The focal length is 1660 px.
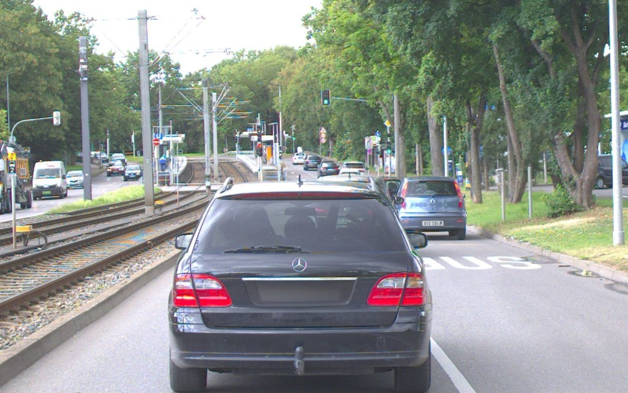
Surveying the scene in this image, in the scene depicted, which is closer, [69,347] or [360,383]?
[360,383]

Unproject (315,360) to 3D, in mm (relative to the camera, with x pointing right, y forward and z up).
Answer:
(11, 10158, -996)

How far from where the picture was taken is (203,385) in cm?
1097

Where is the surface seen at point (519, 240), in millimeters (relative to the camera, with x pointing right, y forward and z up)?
(4443, 35962, -941)

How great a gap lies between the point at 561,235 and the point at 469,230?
4246mm

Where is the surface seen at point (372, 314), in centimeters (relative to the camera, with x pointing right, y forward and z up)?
(36, 1027, -72)

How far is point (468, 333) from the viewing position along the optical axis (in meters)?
16.1

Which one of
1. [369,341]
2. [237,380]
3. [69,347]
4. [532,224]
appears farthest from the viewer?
[532,224]

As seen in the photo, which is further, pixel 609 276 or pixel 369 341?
pixel 609 276

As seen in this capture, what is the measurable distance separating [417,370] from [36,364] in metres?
3.68

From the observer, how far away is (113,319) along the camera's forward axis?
17394 millimetres

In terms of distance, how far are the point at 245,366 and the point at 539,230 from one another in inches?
1090

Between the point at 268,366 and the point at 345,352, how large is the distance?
0.48 meters

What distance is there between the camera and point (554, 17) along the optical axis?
37957mm

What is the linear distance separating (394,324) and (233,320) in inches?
39.3

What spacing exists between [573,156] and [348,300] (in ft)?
101

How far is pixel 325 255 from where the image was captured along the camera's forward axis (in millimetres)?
10397

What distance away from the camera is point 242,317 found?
402 inches

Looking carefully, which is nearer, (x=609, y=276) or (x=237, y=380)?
(x=237, y=380)

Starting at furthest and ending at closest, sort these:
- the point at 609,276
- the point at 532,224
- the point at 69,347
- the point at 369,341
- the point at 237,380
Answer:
the point at 532,224 > the point at 609,276 > the point at 69,347 > the point at 237,380 > the point at 369,341

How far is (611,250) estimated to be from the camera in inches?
1101

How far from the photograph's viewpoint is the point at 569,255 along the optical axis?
1145 inches

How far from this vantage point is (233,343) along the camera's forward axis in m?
10.2
